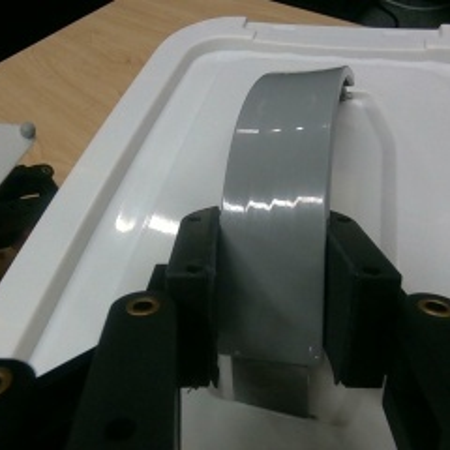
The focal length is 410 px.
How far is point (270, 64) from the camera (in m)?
0.217
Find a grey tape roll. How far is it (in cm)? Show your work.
Location: (276, 205)
Edges: (221, 205), (326, 217)
Size in the image = sqrt((326 - 221)^2 + (217 - 205)^2) = 106 px
True size: about 2.4 cm
Depth = focal length * true size / size in the image = 410 * 2.4 / 106 = 9.3 cm
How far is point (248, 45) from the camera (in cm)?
22.3
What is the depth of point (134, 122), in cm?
18.4
